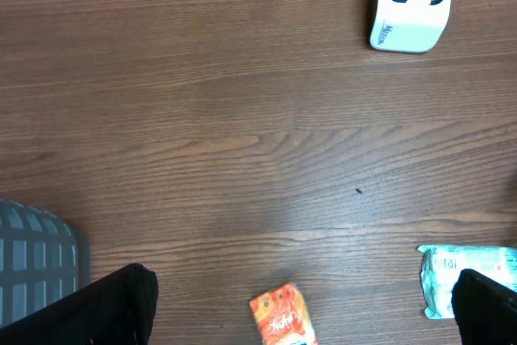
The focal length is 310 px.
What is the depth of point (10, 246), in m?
0.226
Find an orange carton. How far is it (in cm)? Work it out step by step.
Position in the image: (281, 314)
Edge pixels: (258, 328), (307, 312)
Span in the image = sqrt((307 - 258)^2 + (328 - 312)^2) = 52 px
Actual span ≈ 5.3 cm
Distance = focal length * actual span / span in the image = 310 * 5.3 / 52 = 31.6 cm
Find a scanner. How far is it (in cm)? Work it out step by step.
Position in the image: (407, 24)
Edge pixels: (371, 26), (445, 26)
Span in the image = 445 - 371 = 74 px
Actual span ≈ 9.0 cm
Distance = focal length * actual span / span in the image = 310 * 9.0 / 74 = 37.7 cm
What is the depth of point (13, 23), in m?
0.427
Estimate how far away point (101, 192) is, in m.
0.374
